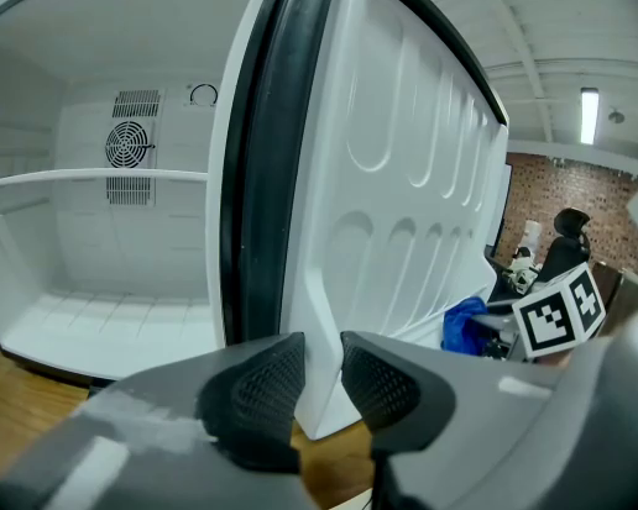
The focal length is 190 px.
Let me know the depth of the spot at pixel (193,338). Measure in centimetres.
21.5 centimetres
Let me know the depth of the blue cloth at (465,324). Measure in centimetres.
22.2 centimetres
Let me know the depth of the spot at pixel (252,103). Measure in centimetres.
6.9 centimetres
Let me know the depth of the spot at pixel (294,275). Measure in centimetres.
11.1 centimetres
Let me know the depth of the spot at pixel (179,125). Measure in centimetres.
21.9 centimetres
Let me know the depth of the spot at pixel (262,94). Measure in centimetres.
6.6 centimetres
